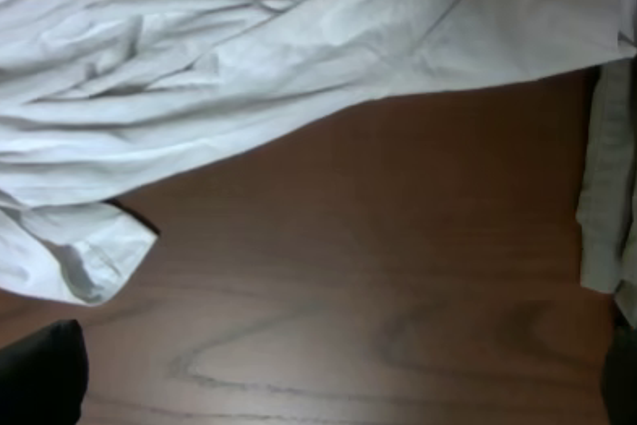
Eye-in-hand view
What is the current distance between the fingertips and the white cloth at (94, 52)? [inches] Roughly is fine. About 13 in from the white cloth at (94, 52).
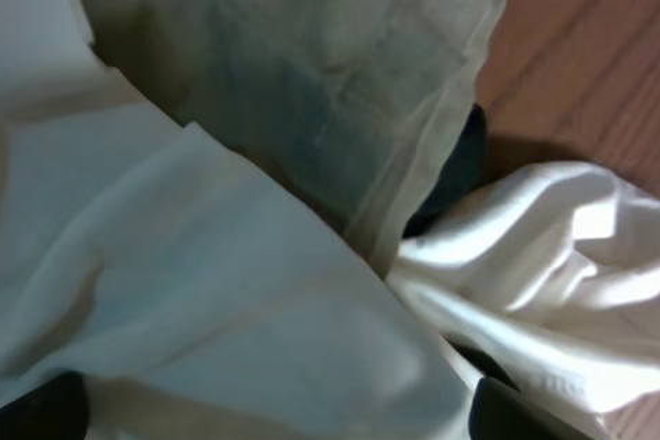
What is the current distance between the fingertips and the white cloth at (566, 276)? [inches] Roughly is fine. About 4 in from the white cloth at (566, 276).
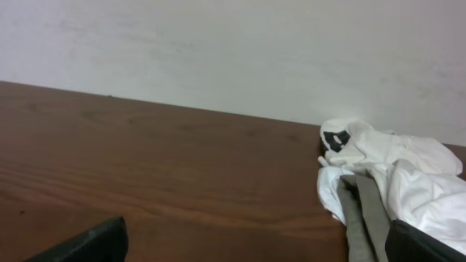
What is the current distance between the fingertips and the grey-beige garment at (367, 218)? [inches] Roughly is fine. About 9 in from the grey-beige garment at (367, 218).
